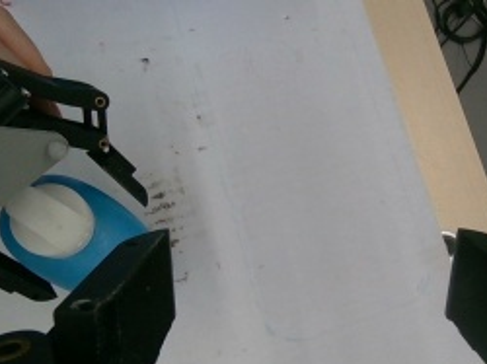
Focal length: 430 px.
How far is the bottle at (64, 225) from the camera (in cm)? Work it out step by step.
True size ≈ 5.7 cm
Edges: (19, 262), (105, 194)
Apparent size = sqrt((105 - 19)^2 + (262 - 194)^2) = 110 px
Depth = focal length * true size / apparent size = 430 * 5.7 / 110 = 22.3 cm
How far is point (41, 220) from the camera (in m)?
0.18
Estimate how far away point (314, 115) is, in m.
0.43
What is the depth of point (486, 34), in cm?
134.2
